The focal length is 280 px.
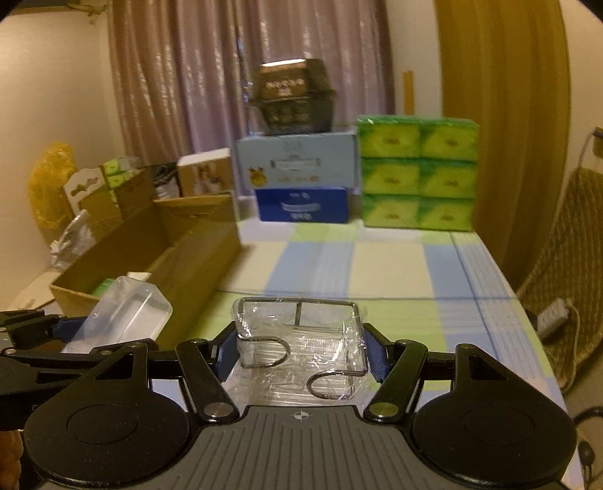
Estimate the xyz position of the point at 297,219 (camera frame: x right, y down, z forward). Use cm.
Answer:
(-0.6, -10.0, 69.0)

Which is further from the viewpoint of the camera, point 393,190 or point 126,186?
point 126,186

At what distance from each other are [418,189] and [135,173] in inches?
56.91

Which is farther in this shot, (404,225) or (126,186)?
(126,186)

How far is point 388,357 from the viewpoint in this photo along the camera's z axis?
0.093m

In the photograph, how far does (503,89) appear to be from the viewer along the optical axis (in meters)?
0.540

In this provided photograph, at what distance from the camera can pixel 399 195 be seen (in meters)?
0.581

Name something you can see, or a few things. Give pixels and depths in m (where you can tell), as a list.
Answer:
- blue carton (302,177): 0.629 m
- woven chair (577,271)
- power strip (552,319)

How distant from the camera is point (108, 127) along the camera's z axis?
158.8cm

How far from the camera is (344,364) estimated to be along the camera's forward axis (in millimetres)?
129

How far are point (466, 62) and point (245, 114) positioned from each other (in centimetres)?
125.0

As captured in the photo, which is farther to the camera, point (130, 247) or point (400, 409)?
point (130, 247)

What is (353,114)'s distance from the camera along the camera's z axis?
4.610ft

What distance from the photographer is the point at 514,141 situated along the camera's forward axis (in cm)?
61.9

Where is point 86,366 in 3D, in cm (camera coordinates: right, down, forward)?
(-11.0, 5.5, 10.7)

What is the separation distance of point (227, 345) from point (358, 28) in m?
1.652

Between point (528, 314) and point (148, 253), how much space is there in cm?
106.9

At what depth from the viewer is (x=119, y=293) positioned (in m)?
0.189
